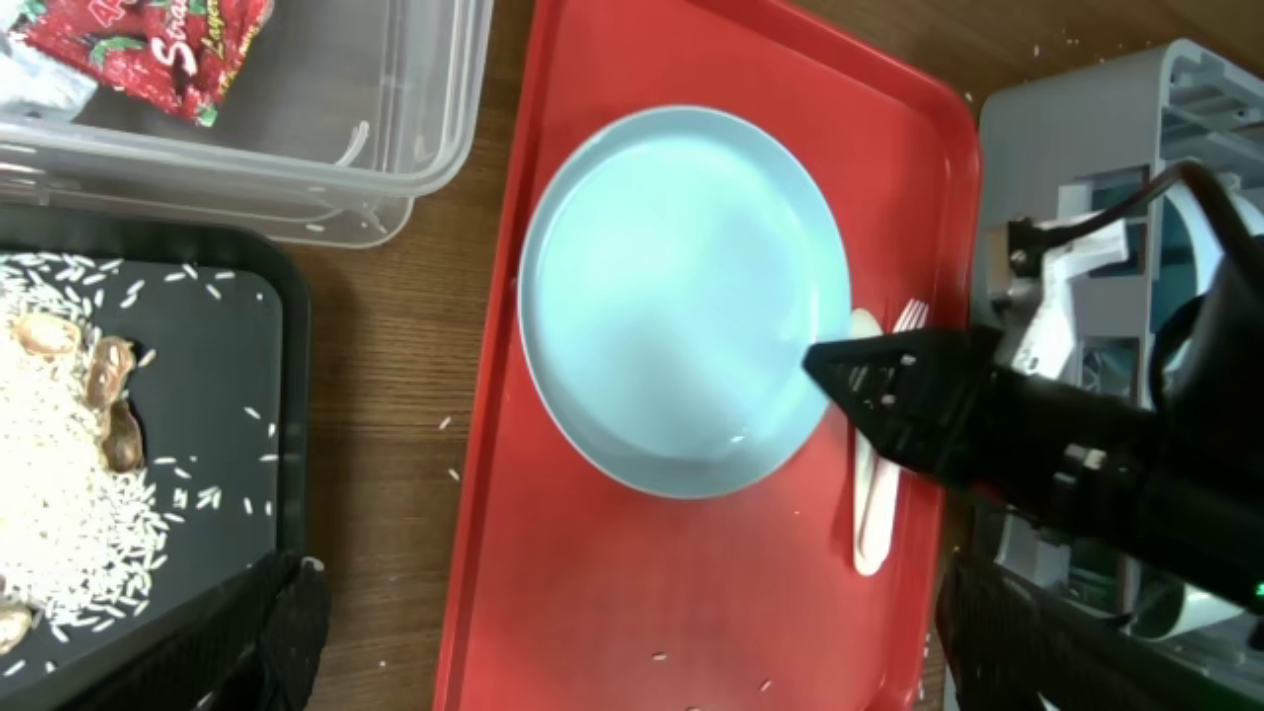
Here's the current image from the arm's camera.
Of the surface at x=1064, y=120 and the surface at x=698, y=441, the surface at x=698, y=441 is lower.
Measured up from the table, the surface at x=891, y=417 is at 83 millimetres.
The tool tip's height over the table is 196 millimetres.
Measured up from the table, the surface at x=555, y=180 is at 16 millimetres.
